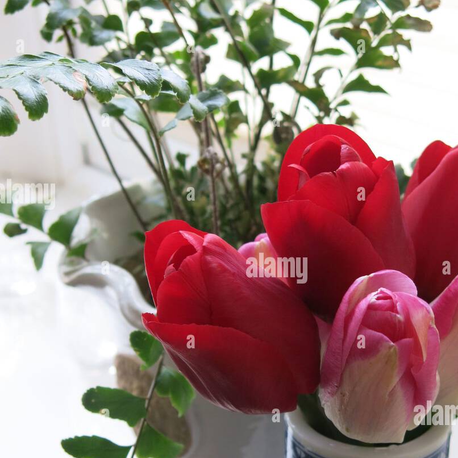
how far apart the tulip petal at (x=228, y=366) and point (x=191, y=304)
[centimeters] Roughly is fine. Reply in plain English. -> The distance from the tulip petal at (x=228, y=366) to point (x=191, y=304) is 3 centimeters.
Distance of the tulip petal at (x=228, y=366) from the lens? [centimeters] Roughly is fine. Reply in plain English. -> The distance from the camera to the tulip petal at (x=228, y=366) is 45 centimeters.
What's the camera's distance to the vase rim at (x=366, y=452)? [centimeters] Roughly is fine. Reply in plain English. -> Measured from the camera, the vase rim at (x=366, y=452) is 50 centimeters away.
